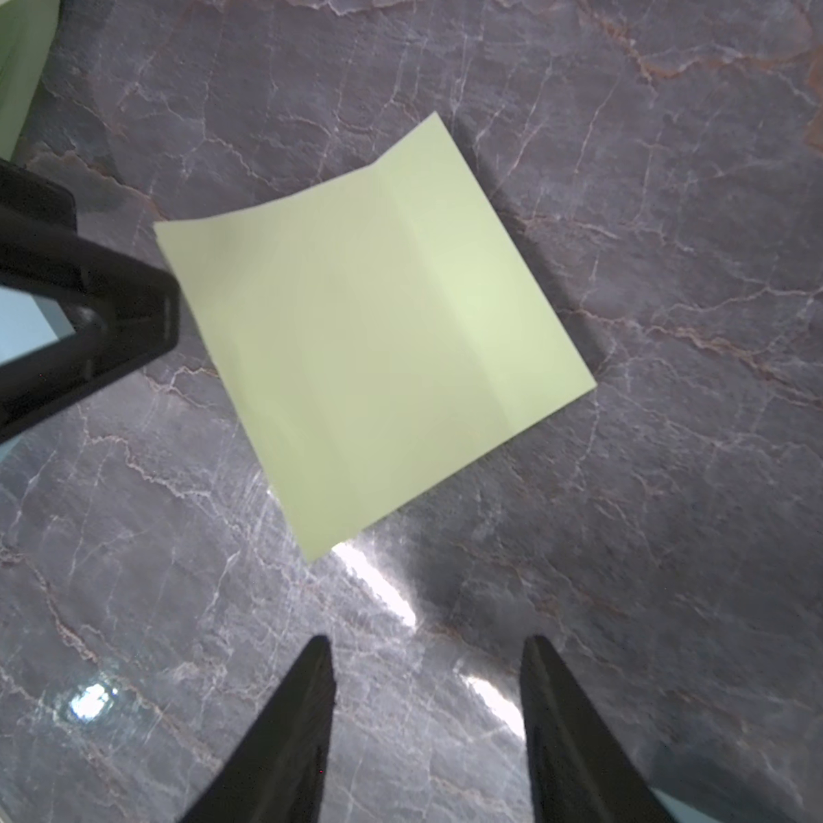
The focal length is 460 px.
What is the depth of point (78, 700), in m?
0.150
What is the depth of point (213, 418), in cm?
14.3
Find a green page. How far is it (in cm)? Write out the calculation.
Pixel: (391, 347)
Edge pixels: (315, 187), (451, 473)
Size in the image = √((451 - 315)² + (473 - 187)²) = 317 px
True size ≈ 8.6 cm
Distance = focal length · true size / size in the image = 460 · 8.6 / 317 = 12.5 cm
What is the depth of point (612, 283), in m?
0.121
